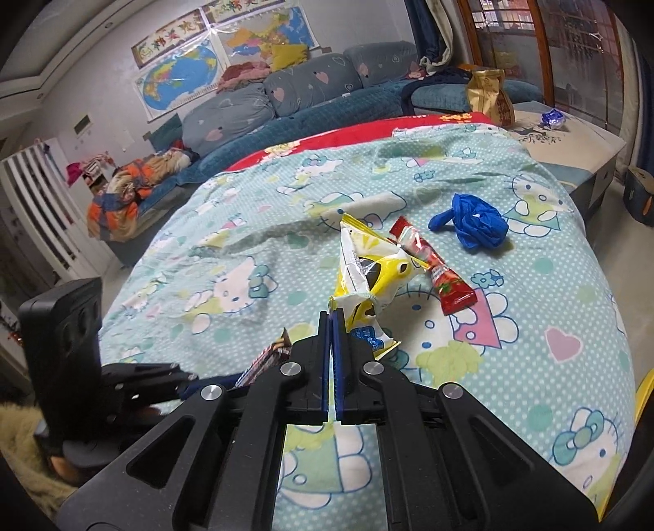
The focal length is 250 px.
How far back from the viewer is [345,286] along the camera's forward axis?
0.159 metres

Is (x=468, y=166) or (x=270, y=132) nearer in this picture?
(x=468, y=166)

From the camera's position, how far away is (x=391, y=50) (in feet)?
6.715

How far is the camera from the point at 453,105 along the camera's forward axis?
50.42 inches

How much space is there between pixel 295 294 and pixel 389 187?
18.6 centimetres

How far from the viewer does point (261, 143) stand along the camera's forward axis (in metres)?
1.752

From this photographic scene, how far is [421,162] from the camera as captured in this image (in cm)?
32.5

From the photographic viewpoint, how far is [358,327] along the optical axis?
5.63 inches

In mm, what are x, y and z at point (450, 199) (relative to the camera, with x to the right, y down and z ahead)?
(145, -72, 265)

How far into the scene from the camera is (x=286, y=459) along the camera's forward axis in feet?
0.423

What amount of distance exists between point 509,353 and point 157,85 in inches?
129.00

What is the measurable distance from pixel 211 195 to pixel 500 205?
0.610 m

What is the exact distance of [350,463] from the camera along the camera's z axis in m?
0.119

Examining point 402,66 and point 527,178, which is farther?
point 402,66

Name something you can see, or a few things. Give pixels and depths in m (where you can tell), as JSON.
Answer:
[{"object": "low table", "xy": [572, 139]}, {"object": "crumpled blue bag", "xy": [474, 220], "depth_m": 0.205}, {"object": "red wrapper", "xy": [433, 265], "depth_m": 0.196}, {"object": "sofa", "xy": [286, 98], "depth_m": 2.095}, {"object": "gold bag", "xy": [491, 96], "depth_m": 0.633}]

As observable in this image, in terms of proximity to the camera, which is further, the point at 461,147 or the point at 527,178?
the point at 461,147

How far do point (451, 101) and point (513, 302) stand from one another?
1.714 m

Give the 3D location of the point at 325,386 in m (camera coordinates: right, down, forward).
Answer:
(0.000, 0.041, 0.074)
